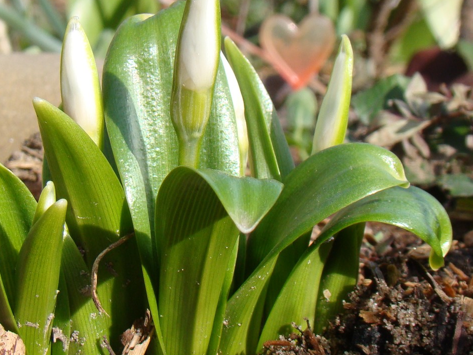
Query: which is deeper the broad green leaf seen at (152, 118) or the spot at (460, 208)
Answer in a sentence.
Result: The spot at (460, 208) is further away.
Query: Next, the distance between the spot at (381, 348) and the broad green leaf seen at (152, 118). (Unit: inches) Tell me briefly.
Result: About 2.4 in.
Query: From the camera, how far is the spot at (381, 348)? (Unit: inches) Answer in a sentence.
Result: The depth is 7.0 in.
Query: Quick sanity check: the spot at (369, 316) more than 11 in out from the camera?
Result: No.
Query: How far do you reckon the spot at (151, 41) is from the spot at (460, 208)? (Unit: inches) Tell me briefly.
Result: Best guess: 3.9 in.
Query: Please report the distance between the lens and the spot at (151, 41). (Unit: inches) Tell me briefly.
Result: Depth: 6.8 in.
